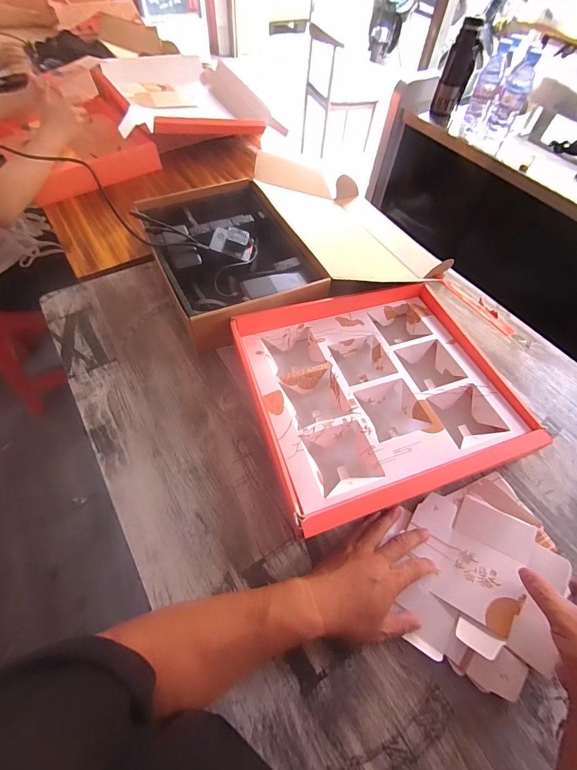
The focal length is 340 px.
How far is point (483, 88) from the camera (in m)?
0.896
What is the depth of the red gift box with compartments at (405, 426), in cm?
53.1
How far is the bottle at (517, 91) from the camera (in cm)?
91.1
